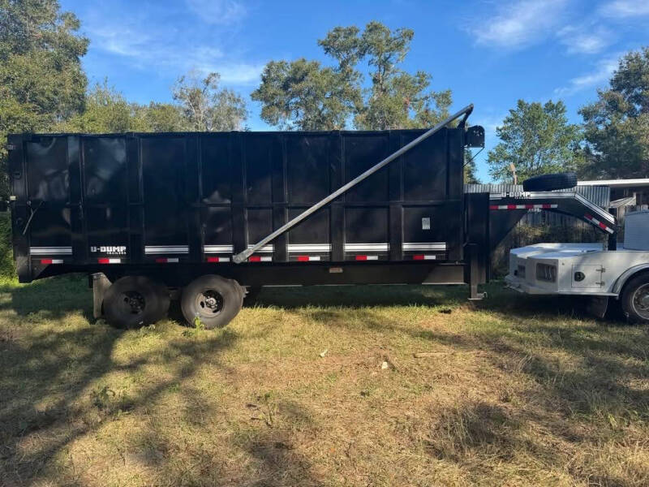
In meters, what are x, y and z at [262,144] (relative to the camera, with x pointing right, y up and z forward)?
(-0.93, 1.48, 6.23)

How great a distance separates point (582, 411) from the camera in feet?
11.8

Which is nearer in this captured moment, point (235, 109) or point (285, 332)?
point (285, 332)

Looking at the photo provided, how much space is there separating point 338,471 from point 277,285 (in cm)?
387

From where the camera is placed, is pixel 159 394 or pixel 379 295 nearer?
pixel 159 394

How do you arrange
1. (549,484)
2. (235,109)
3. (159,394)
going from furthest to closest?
(235,109), (159,394), (549,484)

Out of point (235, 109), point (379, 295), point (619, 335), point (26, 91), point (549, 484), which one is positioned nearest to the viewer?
point (549, 484)

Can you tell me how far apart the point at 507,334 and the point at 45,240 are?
6862 millimetres

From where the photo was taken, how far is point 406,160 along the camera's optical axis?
620cm

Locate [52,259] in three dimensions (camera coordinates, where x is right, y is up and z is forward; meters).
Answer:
(-4.09, -0.24, 6.27)

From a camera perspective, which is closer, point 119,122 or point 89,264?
point 89,264

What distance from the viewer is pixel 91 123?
26.9 m

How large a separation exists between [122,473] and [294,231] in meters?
3.90

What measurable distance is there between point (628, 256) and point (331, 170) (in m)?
4.44

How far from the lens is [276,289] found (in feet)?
31.1

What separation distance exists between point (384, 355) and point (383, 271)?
1.62 m

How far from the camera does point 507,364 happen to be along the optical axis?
185 inches

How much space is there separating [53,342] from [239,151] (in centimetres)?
379

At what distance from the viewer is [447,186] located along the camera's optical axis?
20.3ft

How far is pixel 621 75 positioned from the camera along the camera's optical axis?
118ft

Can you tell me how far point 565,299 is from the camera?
296 inches

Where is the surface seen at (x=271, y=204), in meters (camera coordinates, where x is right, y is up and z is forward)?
(-0.79, 0.57, 6.18)

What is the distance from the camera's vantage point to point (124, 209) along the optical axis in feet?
20.4
